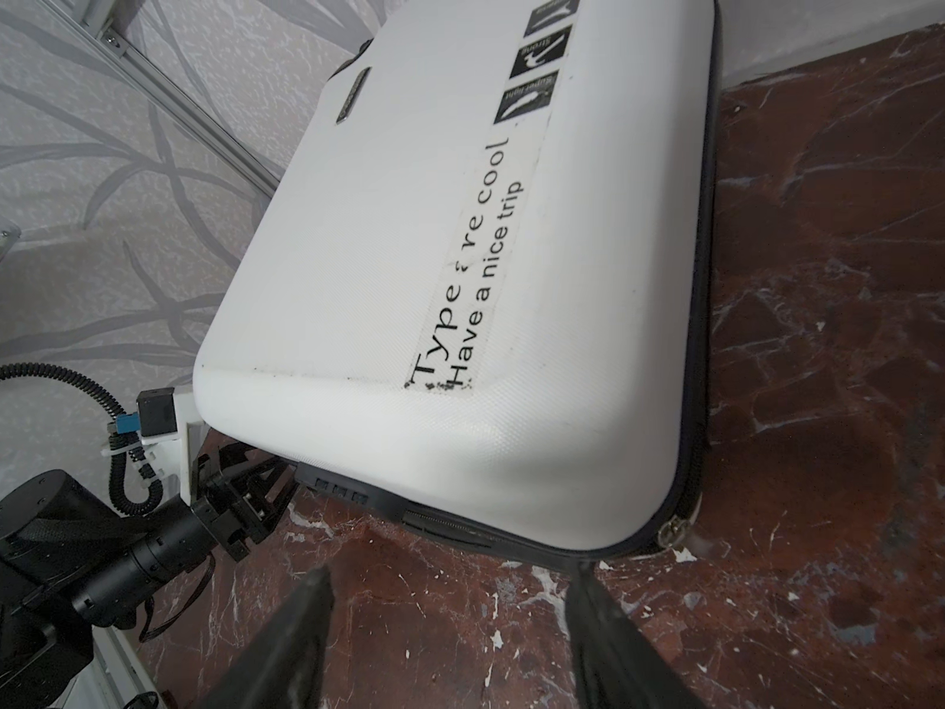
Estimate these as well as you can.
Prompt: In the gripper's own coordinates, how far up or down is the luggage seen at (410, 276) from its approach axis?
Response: 39 millimeters up.

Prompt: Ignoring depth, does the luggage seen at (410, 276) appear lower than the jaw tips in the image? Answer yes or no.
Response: No.

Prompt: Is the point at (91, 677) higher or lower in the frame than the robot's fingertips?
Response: Lower.

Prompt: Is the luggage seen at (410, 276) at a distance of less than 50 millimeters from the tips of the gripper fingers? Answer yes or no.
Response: No.

